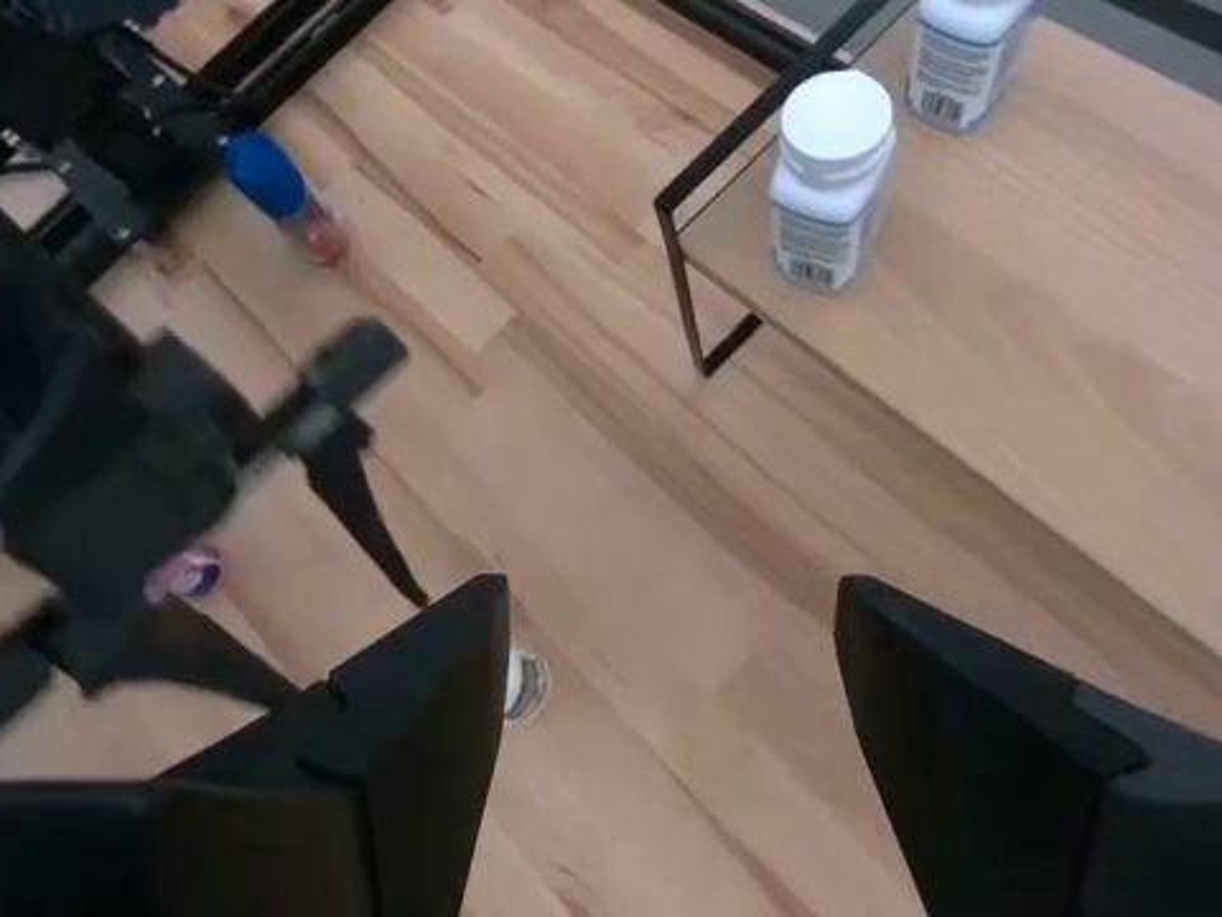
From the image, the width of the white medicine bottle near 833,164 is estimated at 4 centimetres.
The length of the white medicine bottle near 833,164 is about 9 centimetres.
